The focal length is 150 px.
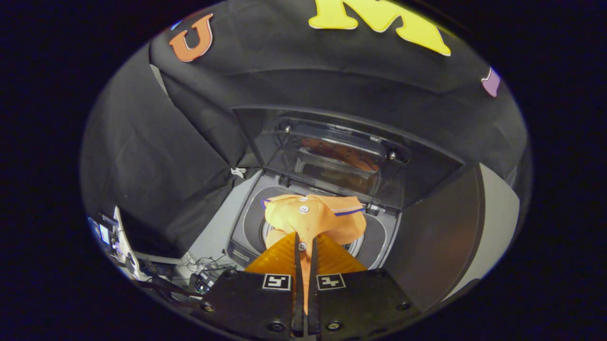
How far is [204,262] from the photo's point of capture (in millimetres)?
745

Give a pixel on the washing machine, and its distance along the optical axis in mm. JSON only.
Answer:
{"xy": [246, 222], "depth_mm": 322}

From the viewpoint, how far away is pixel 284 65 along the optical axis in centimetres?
35.4

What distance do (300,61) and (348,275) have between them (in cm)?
51.7

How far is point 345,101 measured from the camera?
17.65 inches

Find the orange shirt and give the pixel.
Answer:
(313, 218)

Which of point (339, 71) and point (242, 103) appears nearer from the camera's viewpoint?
point (339, 71)

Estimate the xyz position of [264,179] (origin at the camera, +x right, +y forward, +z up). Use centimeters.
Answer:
(-10.4, 36.0, -1.9)

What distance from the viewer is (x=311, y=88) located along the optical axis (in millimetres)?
435

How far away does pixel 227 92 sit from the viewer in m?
0.530

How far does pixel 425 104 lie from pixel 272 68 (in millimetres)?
516

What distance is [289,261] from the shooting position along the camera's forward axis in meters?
0.090

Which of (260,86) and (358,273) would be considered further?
(260,86)

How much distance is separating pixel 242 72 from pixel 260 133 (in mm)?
417

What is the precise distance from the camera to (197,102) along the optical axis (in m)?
0.587

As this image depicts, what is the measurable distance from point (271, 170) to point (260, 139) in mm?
112

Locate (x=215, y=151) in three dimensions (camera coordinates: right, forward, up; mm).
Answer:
(-645, 913, 167)

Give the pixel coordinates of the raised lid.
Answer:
(332, 156)

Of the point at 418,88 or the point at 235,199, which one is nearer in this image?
the point at 418,88

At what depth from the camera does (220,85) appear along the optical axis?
483 millimetres
